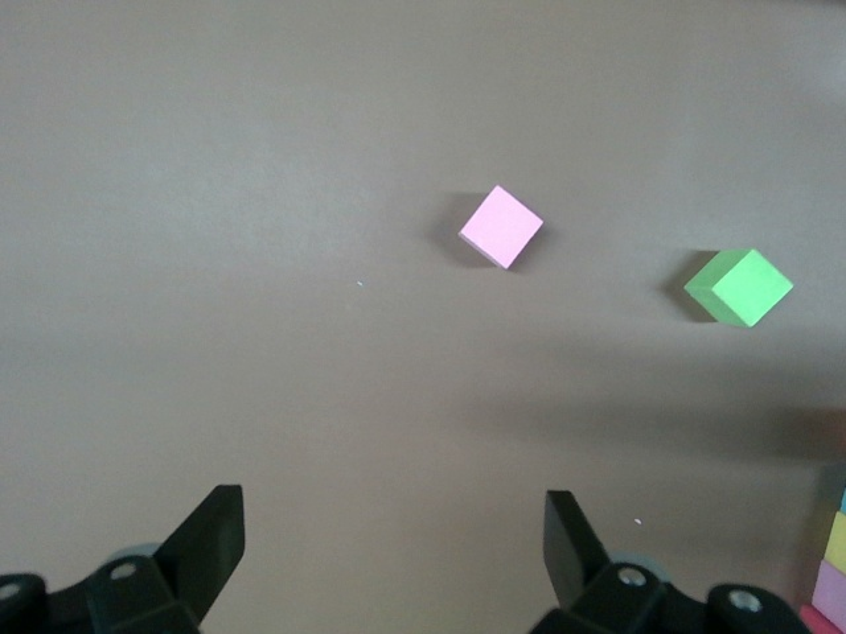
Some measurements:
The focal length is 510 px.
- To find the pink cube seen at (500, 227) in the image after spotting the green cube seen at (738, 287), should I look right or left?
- Left.
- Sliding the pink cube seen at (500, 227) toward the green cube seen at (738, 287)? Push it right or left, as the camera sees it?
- Right.
